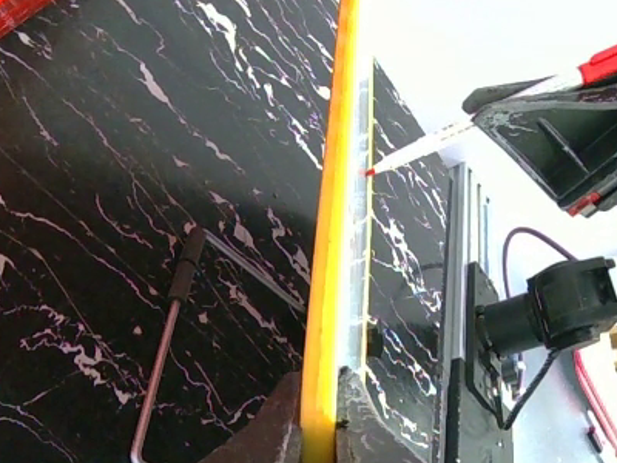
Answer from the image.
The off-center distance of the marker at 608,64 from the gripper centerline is 15.3 cm right.
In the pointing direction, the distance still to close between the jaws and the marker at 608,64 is 22.7 cm.
